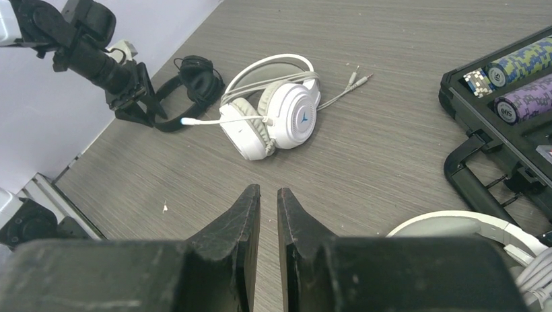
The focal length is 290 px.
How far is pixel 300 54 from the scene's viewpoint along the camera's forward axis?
1.958 feet

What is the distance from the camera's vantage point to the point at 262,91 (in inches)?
22.96

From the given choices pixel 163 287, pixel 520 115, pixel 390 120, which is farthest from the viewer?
pixel 390 120

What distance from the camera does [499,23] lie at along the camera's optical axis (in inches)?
18.73

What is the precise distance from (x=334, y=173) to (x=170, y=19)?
2.219ft

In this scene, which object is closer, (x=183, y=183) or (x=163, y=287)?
(x=163, y=287)

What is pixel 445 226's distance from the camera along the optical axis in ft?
1.00

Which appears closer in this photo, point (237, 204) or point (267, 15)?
point (237, 204)

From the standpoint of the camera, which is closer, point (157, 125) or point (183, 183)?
point (183, 183)

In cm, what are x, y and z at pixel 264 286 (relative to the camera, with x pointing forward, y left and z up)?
(37.8, 1.5, -17.1)

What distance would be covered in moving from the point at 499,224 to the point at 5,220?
58.5 centimetres

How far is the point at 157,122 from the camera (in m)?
0.59

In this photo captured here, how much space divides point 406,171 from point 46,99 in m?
0.76

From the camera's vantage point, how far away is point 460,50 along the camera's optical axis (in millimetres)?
472

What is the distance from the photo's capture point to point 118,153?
2.045 ft

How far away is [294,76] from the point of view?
47.6 centimetres

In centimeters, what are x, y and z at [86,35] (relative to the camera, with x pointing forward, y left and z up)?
(46.2, 30.5, 19.3)

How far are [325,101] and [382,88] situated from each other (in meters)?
0.10

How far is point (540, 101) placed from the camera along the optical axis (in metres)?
0.32

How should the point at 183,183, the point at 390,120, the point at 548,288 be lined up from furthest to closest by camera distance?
1. the point at 183,183
2. the point at 390,120
3. the point at 548,288

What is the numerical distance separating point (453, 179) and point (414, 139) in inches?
3.28

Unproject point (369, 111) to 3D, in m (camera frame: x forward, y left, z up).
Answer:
(0.468, -0.149, 0.072)

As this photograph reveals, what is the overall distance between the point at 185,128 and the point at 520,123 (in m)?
0.53
